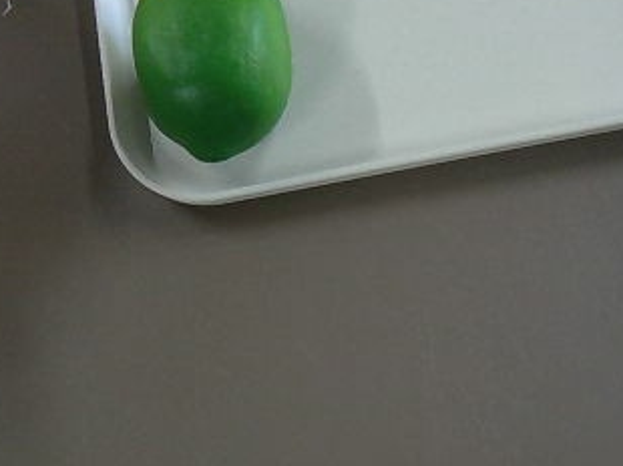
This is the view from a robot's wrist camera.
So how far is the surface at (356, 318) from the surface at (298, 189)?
About 51mm.
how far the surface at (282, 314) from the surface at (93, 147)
About 94mm.
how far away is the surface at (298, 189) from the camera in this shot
About 335mm.
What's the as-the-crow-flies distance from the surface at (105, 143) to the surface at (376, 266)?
About 109mm.
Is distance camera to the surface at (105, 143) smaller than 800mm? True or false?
True.
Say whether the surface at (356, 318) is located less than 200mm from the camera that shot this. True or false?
False.
